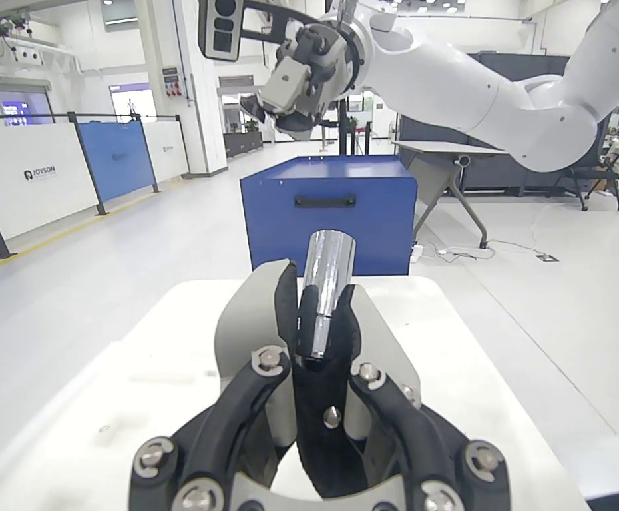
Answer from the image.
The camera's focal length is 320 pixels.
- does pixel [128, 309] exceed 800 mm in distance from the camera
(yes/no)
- yes
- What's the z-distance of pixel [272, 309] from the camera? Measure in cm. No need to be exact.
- 10 cm
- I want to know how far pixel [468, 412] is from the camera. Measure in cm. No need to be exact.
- 36 cm
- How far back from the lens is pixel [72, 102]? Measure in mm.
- 5550 mm
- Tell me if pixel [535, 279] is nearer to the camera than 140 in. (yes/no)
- yes
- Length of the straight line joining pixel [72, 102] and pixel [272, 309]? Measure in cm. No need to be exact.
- 723 cm
